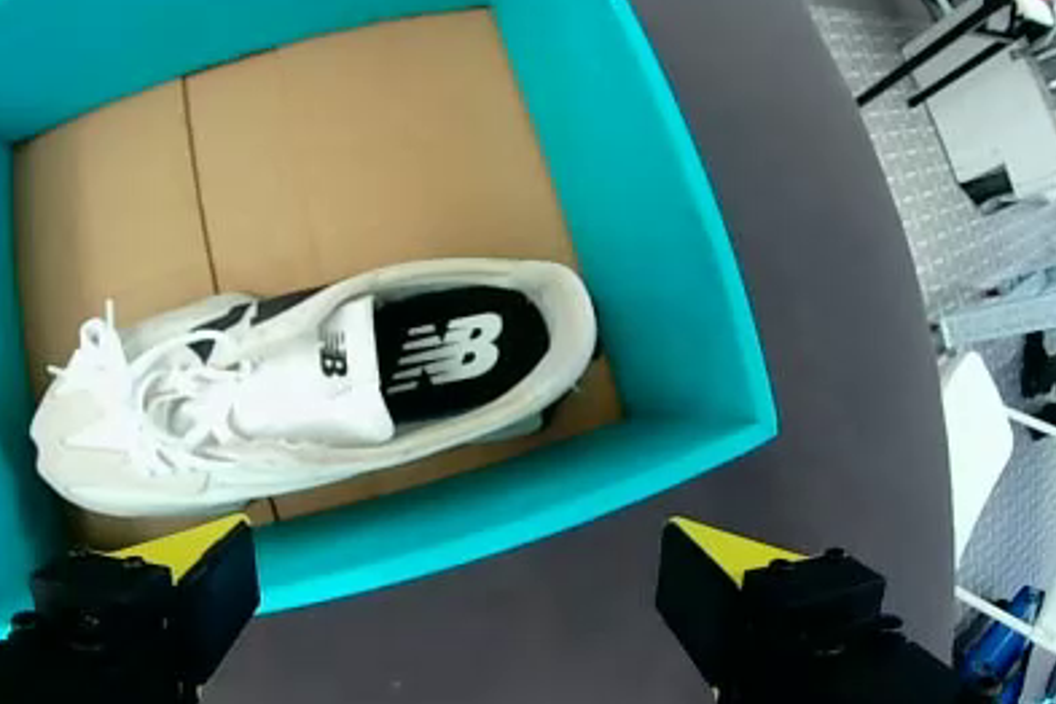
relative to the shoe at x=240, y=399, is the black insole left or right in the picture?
right
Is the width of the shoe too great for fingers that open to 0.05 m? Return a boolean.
true
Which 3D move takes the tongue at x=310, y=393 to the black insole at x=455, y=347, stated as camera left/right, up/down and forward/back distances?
right by 0.05 m, up by 0.01 m, forward by 0.07 m
